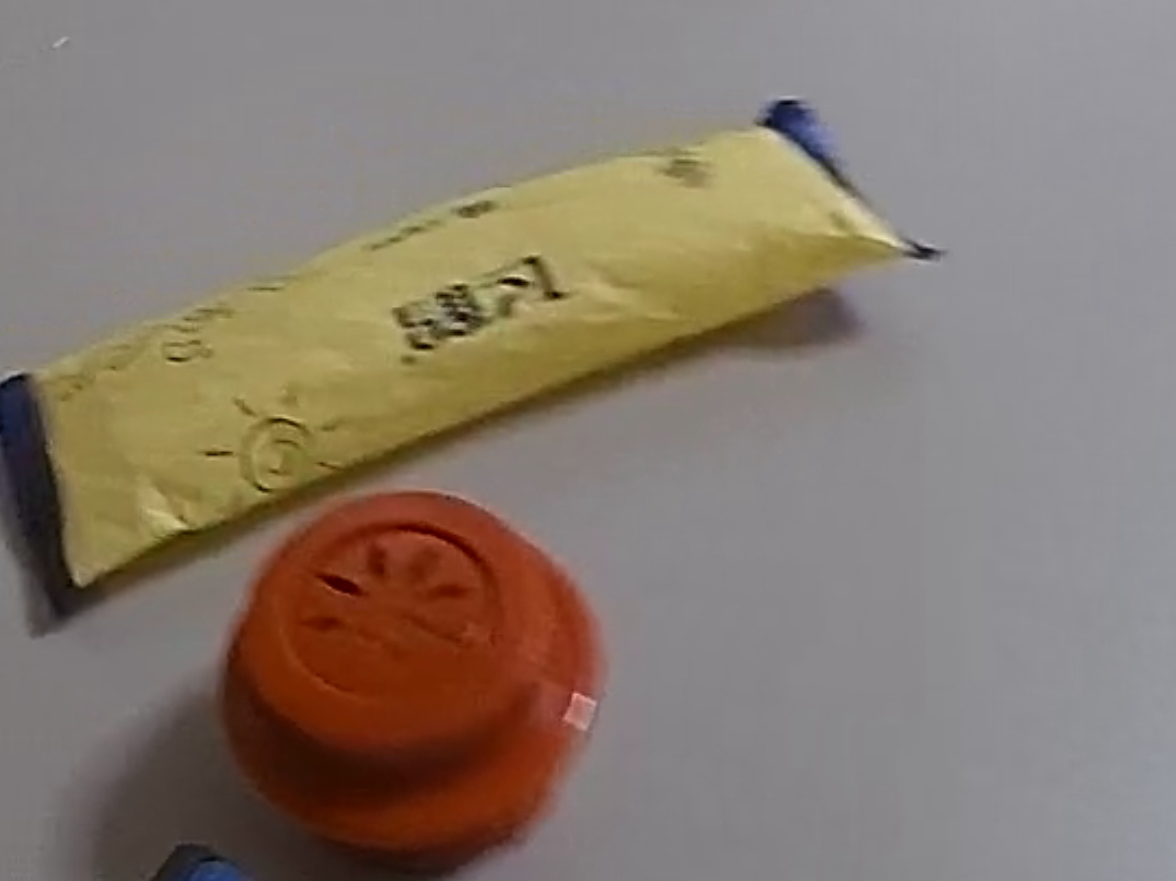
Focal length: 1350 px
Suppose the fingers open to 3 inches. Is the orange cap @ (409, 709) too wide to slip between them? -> no
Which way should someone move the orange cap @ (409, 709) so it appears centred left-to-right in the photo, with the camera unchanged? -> right
